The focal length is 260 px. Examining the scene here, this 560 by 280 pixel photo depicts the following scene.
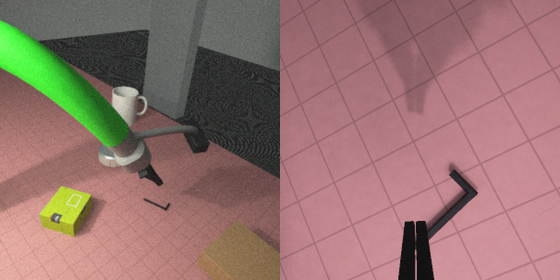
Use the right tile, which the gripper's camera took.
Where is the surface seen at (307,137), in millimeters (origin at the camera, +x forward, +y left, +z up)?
(213, 93, 2)

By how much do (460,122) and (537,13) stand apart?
0.092 m

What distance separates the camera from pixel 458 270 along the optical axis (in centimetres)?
18.6

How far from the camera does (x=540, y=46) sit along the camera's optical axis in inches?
7.20

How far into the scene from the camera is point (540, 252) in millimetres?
177

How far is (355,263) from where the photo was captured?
20.0cm

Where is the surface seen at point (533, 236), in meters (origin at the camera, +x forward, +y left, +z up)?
(0.178, -0.076, -0.065)

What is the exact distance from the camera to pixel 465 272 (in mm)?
185

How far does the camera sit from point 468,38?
0.192m

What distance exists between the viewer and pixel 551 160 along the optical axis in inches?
7.02

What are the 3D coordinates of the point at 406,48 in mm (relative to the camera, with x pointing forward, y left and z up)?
(201, 11, 71)

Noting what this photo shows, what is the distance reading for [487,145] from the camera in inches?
7.33

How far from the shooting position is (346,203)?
20.4 centimetres
